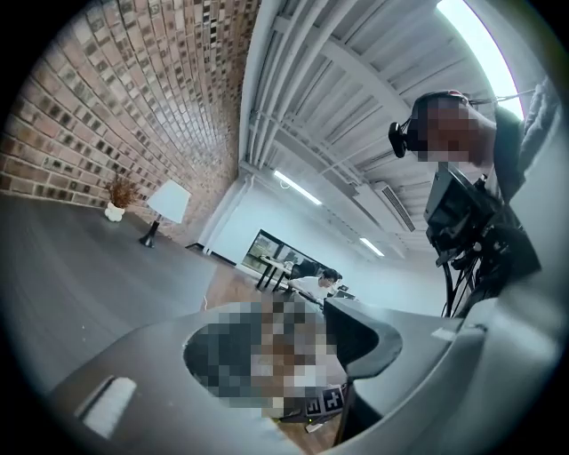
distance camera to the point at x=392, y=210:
2.01 m
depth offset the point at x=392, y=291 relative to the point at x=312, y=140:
1.26 m
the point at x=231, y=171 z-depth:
2.79 m
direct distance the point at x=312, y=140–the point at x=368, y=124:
0.81 m
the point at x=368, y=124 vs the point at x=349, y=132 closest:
the point at x=368, y=124
